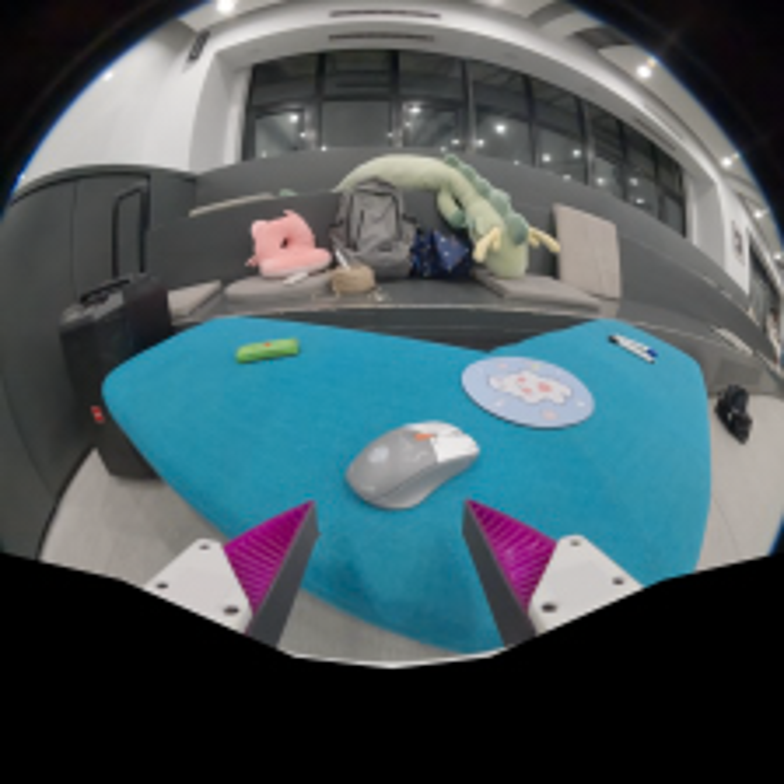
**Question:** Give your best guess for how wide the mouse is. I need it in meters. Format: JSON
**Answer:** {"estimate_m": 0.060}

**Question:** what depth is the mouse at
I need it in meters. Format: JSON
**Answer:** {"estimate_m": 0.238}

